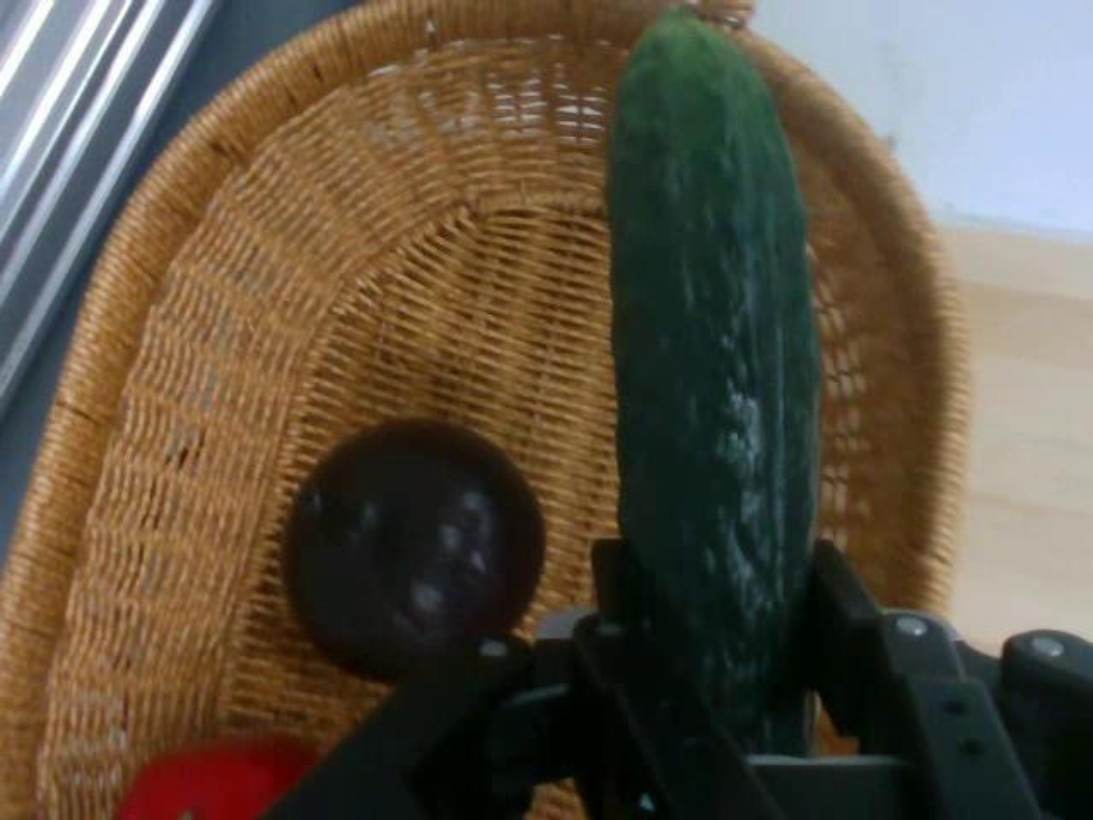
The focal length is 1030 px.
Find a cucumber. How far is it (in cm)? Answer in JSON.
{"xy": [719, 376], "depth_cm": 15.2}
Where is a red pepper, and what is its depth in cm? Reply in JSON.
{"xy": [214, 783], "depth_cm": 28.4}
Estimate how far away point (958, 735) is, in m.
0.103
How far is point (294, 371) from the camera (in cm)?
37.7
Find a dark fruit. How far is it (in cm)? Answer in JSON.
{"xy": [415, 545], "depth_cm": 29.2}
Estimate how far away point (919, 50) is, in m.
0.382
